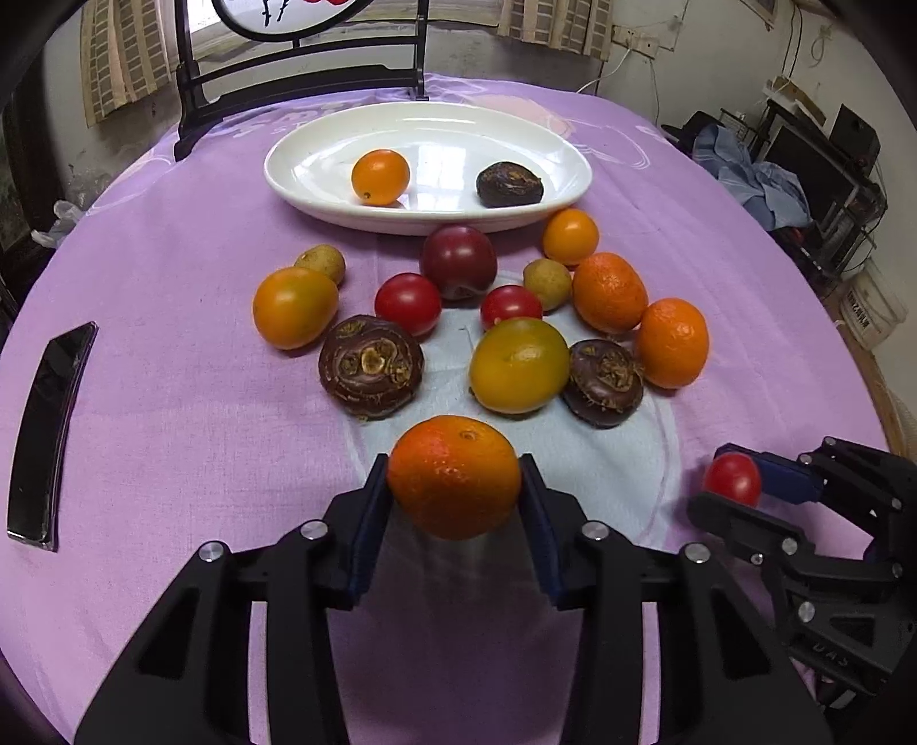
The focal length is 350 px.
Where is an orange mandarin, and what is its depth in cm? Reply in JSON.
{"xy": [454, 476], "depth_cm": 9.7}
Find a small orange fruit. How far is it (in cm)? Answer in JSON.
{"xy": [380, 176], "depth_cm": 19.0}
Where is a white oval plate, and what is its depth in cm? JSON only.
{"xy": [321, 144], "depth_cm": 25.6}
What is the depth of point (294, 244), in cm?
19.5
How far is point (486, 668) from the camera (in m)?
0.092
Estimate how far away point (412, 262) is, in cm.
19.2
